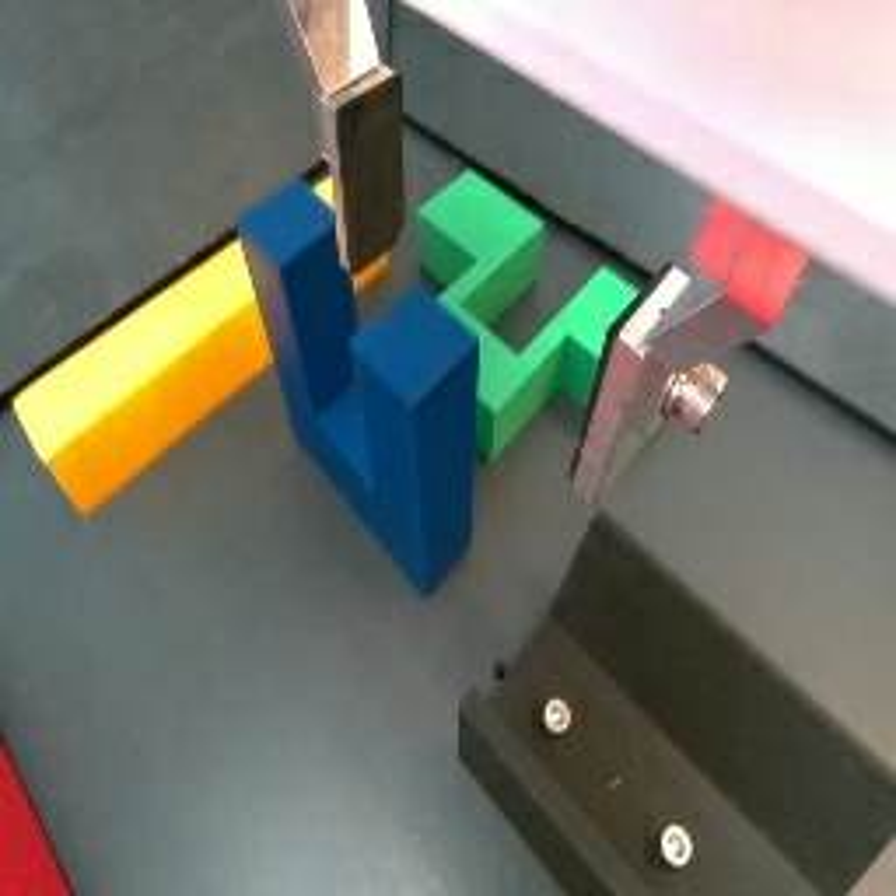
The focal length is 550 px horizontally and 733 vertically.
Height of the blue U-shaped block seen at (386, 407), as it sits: 99 millimeters
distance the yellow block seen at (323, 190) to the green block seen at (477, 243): 93 millimeters
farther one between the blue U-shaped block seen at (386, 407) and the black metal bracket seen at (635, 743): the black metal bracket
